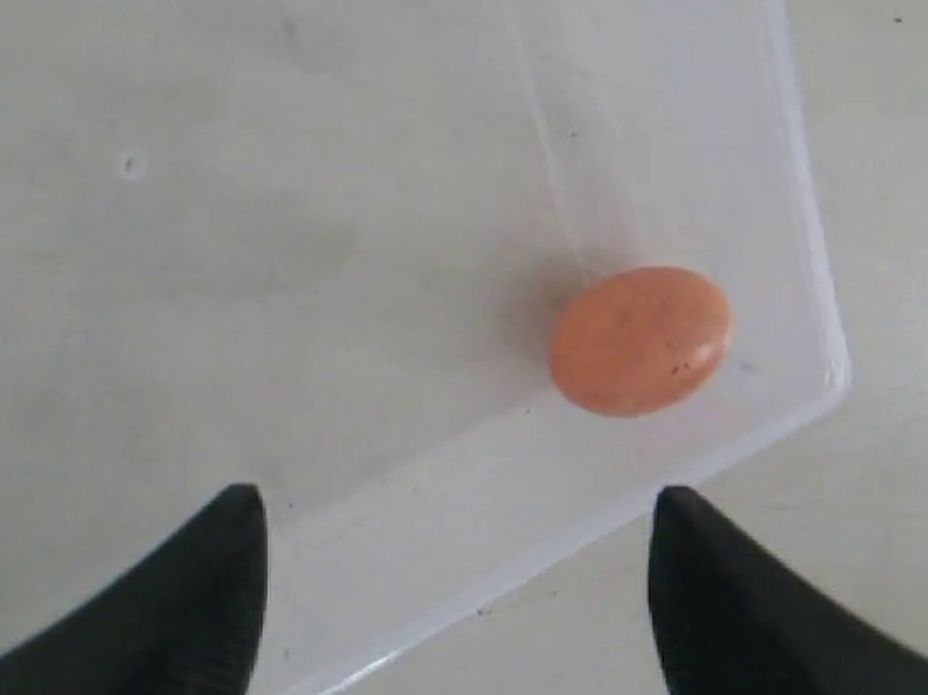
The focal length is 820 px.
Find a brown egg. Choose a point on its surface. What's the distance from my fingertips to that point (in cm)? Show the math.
Where the fingertips would meet: pixel (470, 542), depth ≈ 12.0 cm
Brown egg: pixel (641, 339), depth ≈ 23.3 cm
Ahead = object depth - fingertip depth = 23.3 - 12.0 = 11.3 cm
Right of the fingertips ≈ 4.8 cm
Down from the fingertips ≈ -2.7 cm
Straight-line distance = √(ahead² + right² + down²) = √(11.3² + 4.8² + (-2.7)²) = 12.6 cm
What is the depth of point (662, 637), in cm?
11.1
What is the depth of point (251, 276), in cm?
23.7
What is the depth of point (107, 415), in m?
0.23
